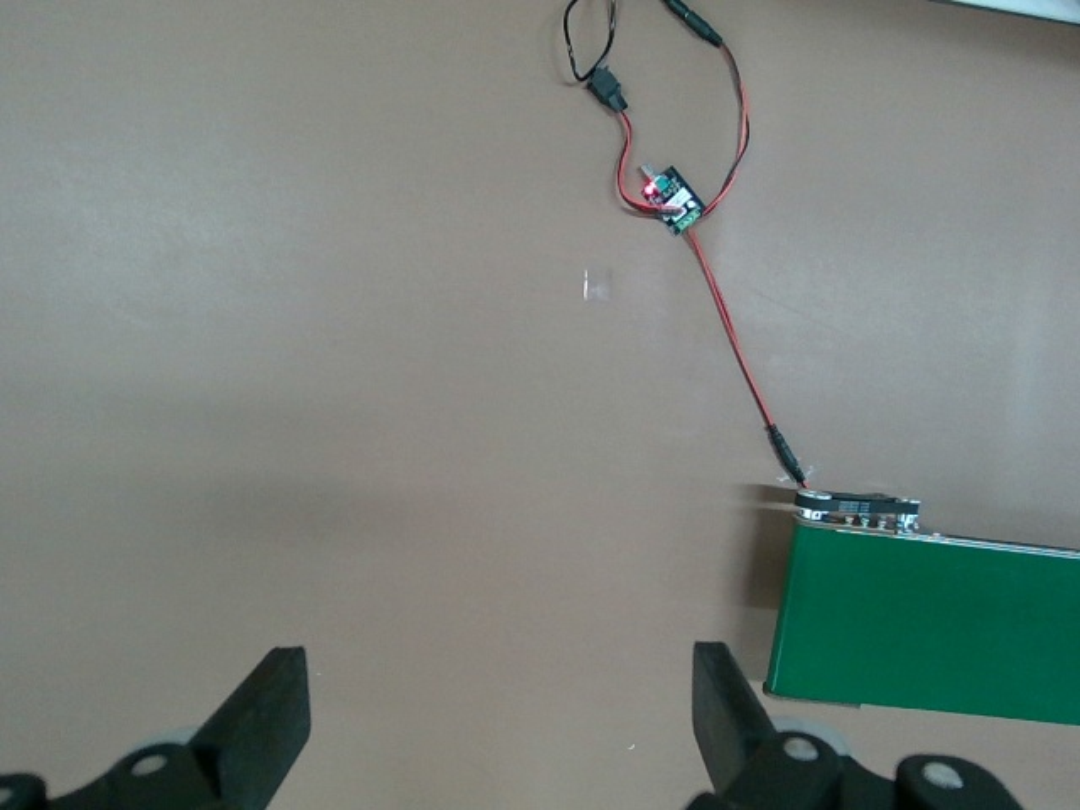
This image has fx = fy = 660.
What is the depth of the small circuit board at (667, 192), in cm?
57.1
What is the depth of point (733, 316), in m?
0.583
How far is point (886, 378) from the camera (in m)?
0.595
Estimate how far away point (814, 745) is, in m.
0.104
